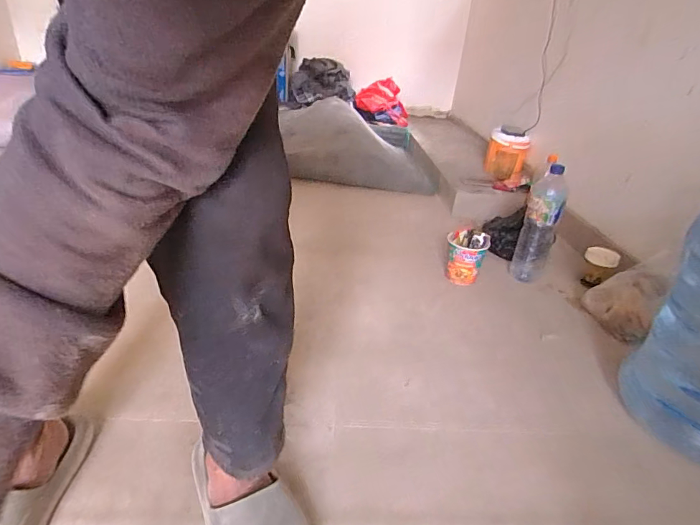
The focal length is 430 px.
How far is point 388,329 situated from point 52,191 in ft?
2.59

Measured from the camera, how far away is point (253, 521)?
19.10 inches

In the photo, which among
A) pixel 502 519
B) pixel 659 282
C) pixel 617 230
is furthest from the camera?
pixel 617 230

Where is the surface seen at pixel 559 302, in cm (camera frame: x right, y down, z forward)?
(51.6, 9.8, 105.0)

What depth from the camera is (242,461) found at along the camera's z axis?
42.5 cm

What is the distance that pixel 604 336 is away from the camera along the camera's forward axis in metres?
0.91

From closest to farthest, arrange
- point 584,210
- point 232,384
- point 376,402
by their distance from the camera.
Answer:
point 232,384, point 376,402, point 584,210

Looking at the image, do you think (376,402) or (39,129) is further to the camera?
(376,402)

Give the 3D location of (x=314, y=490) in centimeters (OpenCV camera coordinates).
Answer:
(-4.8, 31.1, 58.5)

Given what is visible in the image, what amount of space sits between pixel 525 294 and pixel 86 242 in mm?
1096

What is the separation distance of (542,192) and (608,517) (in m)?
0.72

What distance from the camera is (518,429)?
27.60 inches

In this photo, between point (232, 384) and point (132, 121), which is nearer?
point (132, 121)

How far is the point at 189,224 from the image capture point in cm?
29.6

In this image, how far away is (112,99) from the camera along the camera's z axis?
20.3 centimetres

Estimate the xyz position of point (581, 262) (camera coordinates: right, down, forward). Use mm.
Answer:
(656, -1, 1210)

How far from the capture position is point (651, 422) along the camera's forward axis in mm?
708

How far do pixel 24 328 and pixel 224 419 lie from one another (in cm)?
22.9

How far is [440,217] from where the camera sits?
1.59 metres

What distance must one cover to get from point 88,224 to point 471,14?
2765 mm

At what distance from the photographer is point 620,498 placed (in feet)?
2.02

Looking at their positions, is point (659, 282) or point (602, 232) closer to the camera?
point (659, 282)

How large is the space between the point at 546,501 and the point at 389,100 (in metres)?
2.24
